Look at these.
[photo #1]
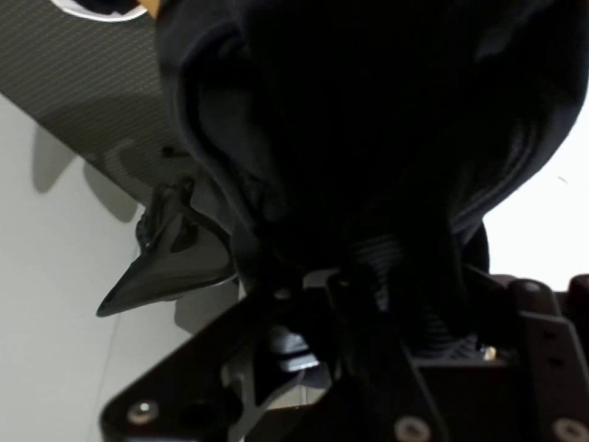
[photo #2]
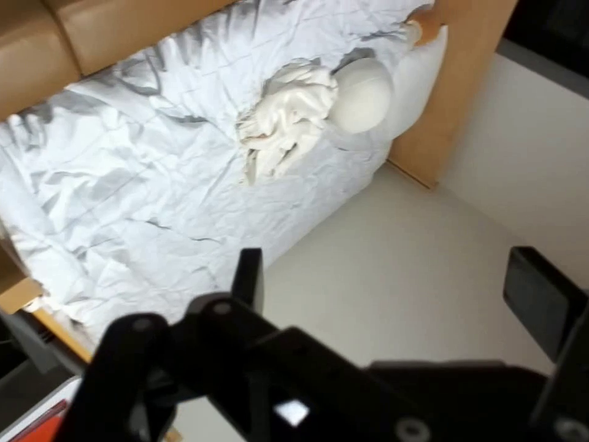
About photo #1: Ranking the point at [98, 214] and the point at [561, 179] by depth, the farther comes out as the point at [98, 214].
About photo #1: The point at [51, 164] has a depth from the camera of 6.9 ft.
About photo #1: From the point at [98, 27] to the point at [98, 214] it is 3.1 ft.
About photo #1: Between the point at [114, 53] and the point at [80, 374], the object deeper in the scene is the point at [80, 374].
